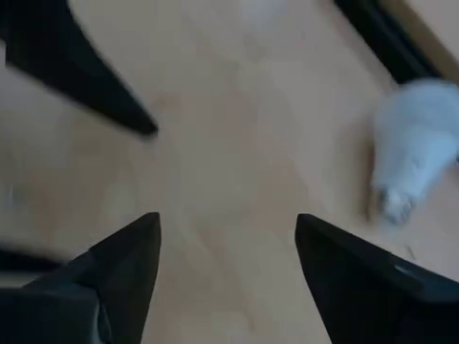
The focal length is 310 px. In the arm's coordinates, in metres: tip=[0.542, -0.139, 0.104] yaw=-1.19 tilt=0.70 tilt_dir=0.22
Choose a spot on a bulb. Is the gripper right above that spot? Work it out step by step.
Bulb: pixel (426, 118)
Where the gripper would land: (193, 251)
Offset right in the picture ≈ 0.144 m
Offset up in the picture ≈ 0.082 m
Picture right, in the arm's axes = (cos(yaw), sin(yaw)) = (cos(-1.19), sin(-1.19)) = (0.372, -0.928)
Picture up, in the arm's axes = (-sin(yaw), cos(yaw)) = (0.928, 0.372)
Move = offset right × picture right + offset up × picture up = 0.144 × (0.372, -0.928) + 0.082 × (0.928, 0.372) = (0.130, -0.103) m
New position = tip + move = (0.542, -0.139) + (0.130, -0.103) = (0.672, -0.242) m
Length of the move = √(0.130² + (-0.103)²) = 0.166 m
Lined up (within 0.02 m)? 0.166 ≥ 0.02, so no
